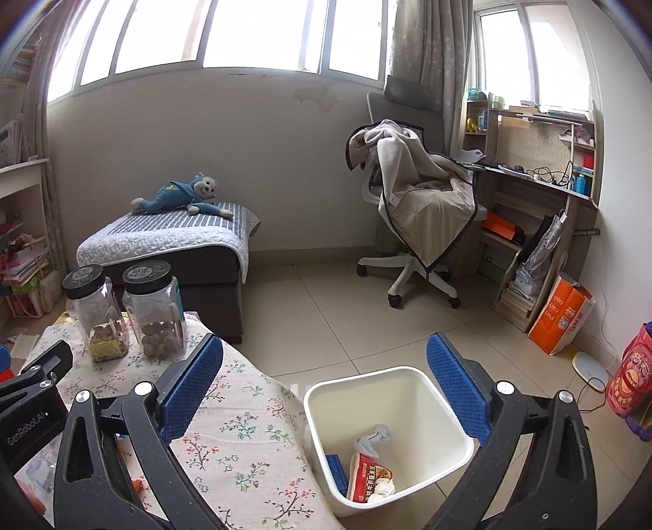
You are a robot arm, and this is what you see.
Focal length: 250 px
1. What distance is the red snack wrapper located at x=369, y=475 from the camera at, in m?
0.360 meters.
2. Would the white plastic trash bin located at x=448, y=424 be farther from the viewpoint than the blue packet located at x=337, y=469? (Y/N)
N.
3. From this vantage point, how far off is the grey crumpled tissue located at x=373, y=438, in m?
0.446 meters.
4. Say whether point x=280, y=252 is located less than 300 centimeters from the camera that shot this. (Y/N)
Y.
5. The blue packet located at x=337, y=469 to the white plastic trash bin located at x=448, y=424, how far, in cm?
25.3 centimeters.
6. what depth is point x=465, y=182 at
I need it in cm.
99.5 centimeters.
